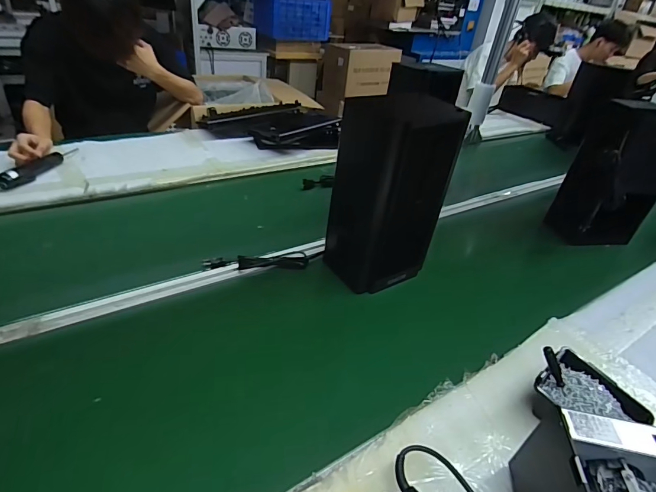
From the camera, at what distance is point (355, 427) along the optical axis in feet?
2.46

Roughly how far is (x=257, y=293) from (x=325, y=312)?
0.493 ft

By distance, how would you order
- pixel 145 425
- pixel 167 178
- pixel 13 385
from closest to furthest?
1. pixel 13 385
2. pixel 145 425
3. pixel 167 178

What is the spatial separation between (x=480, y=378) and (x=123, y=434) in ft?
2.05

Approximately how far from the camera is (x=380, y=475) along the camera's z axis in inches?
19.27

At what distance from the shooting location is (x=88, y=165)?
1.12 meters

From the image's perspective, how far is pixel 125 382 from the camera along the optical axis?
71.9 centimetres

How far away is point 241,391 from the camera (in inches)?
31.39

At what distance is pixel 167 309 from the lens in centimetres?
77.8

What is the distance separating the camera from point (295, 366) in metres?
0.81

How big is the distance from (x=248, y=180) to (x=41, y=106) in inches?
28.68

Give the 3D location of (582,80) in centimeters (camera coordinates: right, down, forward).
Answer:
(119.8, -77.9, 185.8)

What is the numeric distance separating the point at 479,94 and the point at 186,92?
4.013 ft

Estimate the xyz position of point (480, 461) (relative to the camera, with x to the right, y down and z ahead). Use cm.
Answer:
(20.1, 28.5, 52.1)

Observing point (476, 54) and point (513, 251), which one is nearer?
point (513, 251)

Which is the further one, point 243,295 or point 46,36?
point 46,36

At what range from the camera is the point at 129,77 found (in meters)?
1.49

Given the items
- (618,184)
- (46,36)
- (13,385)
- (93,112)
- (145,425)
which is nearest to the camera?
(13,385)

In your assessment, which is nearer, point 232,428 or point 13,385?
point 13,385

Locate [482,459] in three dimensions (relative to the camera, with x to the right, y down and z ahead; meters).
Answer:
(0.206, 0.283, 0.524)

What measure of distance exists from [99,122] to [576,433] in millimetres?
1790

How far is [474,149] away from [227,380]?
1583 mm

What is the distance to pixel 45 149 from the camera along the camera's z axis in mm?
1088
